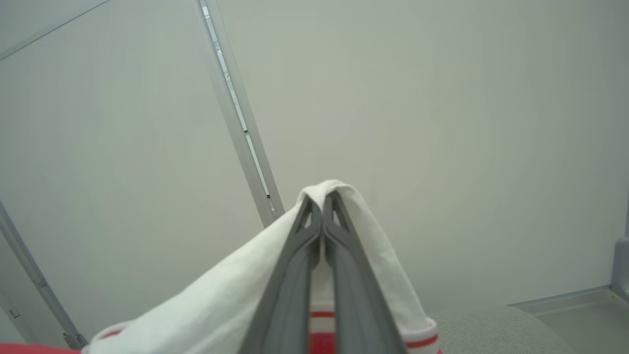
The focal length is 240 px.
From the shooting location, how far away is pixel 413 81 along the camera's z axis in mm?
485

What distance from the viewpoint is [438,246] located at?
22.39 inches

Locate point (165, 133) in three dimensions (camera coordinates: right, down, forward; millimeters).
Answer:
(-351, -102, 570)

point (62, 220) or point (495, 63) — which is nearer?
point (495, 63)

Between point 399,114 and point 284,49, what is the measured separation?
274 millimetres

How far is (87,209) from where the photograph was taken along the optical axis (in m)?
0.641

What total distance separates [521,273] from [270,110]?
0.710 m

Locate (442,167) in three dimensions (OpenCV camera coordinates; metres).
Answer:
(0.281, -0.018, 0.523)

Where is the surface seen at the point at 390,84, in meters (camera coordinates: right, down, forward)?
(0.158, -0.187, 0.491)

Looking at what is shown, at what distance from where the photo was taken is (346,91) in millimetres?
503

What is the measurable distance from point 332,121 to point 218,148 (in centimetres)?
27.3

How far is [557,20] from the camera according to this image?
42.5 centimetres

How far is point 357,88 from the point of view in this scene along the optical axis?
1.636 ft

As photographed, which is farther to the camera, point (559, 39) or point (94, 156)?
point (94, 156)

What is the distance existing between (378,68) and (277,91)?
213mm

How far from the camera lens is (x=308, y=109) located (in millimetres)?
520

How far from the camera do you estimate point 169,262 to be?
660 millimetres

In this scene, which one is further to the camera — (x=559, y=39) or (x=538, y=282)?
(x=538, y=282)

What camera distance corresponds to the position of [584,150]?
47.5 cm

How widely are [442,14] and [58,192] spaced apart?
102.3cm

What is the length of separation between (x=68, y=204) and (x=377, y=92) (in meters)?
0.858
